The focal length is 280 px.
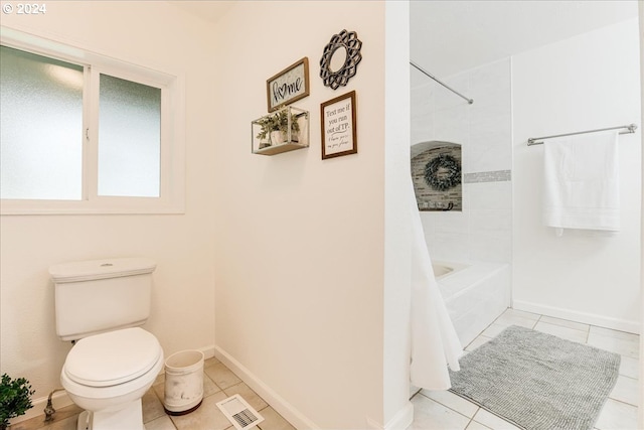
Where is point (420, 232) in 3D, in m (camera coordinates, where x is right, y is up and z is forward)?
(0.48, -0.08, 1.36)

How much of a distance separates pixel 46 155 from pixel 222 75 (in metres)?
1.20

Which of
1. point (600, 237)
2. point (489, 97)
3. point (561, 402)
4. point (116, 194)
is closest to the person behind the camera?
point (561, 402)

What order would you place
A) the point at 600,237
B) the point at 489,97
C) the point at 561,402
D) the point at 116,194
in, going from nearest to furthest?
the point at 561,402, the point at 116,194, the point at 600,237, the point at 489,97

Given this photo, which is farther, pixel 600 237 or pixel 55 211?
pixel 600 237

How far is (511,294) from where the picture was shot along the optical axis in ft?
9.13

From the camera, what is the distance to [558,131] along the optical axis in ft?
8.27

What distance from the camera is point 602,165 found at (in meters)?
2.26

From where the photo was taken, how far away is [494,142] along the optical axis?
2848 millimetres

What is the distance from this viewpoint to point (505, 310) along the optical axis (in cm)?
272

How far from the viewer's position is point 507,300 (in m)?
2.77

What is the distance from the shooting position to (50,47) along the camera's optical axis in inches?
61.8

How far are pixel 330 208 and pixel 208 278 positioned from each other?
1350mm

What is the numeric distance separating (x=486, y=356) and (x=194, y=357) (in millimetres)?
1932

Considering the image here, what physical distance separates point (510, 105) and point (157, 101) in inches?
124

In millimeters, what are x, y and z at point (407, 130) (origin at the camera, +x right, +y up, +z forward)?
(371, 369, 1216)

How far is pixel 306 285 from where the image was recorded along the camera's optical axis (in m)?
1.39

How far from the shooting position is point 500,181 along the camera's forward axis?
2820 millimetres

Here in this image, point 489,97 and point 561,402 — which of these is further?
point 489,97

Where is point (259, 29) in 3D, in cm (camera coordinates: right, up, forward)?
(-38, 113, 171)

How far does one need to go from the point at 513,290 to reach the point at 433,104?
217cm

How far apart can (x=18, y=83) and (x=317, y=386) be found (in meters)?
2.28

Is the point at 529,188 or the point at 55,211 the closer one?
the point at 55,211
